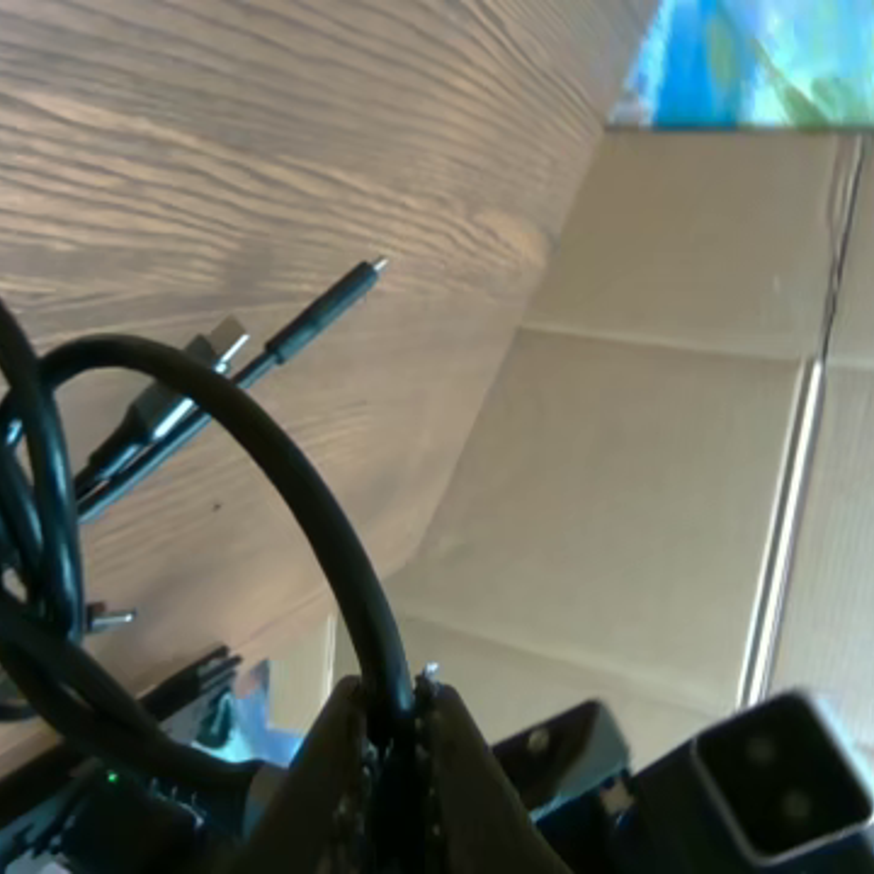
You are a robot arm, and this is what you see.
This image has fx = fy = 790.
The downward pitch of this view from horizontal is 17 degrees.
